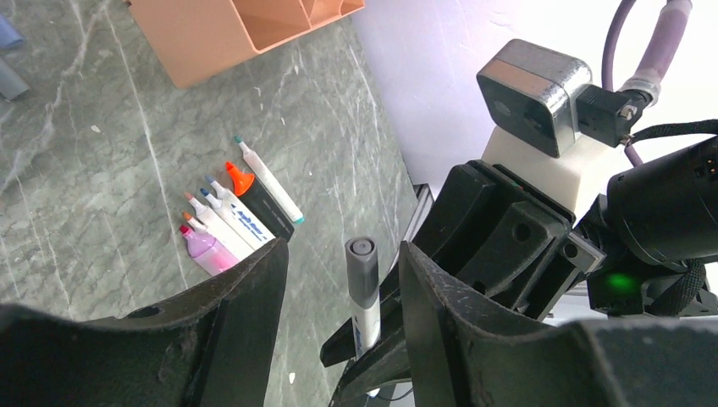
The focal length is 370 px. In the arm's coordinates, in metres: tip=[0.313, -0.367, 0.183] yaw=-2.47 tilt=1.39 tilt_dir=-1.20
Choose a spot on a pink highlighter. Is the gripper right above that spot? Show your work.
Pink highlighter: at (210, 254)
Where the gripper would land: (124, 276)
Offset right in the image: about 0.050 m
Offset up in the image: about 0.021 m
Image right, in the arm's axes = (cos(yaw), sin(yaw)) = (cos(-2.47), sin(-2.47)) = (-0.783, -0.622)
Image up, in the arm's axes = (-sin(yaw), cos(yaw)) = (0.622, -0.783)
Move = offset right * image right + offset up * image up = 0.050 * (-0.783, -0.622) + 0.021 * (0.622, -0.783) = (-0.026, -0.048) m
Target = tip + move = (0.313, -0.367) + (-0.026, -0.048) = (0.287, -0.415) m
Distance to move = sqrt((-0.026)^2 + (-0.048)^2) = 0.055 m
Lined up (within 0.02 m)? 0.055 >= 0.02, so no
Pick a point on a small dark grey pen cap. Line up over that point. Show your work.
Small dark grey pen cap: at (360, 248)
Where the gripper would land: (124, 276)
Offset right in the image: about -0.009 m (measured in the arm's xy plane; from this camera angle, the point appears right of the landing spot)
Offset up in the image: about -0.003 m
Image right, in the arm's axes = (cos(yaw), sin(yaw)) = (cos(-2.47), sin(-2.47)) = (-0.783, -0.622)
Image up, in the arm's axes = (-sin(yaw), cos(yaw)) = (0.622, -0.783)
Move = offset right * image right + offset up * image up = -0.009 * (-0.783, -0.622) + (-0.003) * (0.622, -0.783) = (0.005, 0.008) m
Target = tip + move = (0.313, -0.367) + (0.005, 0.008) = (0.318, -0.359) m
Distance to move = sqrt(0.005^2 + 0.008^2) = 0.009 m
Lined up to begin with (within 0.02 m)? 0.009 < 0.02, so yes
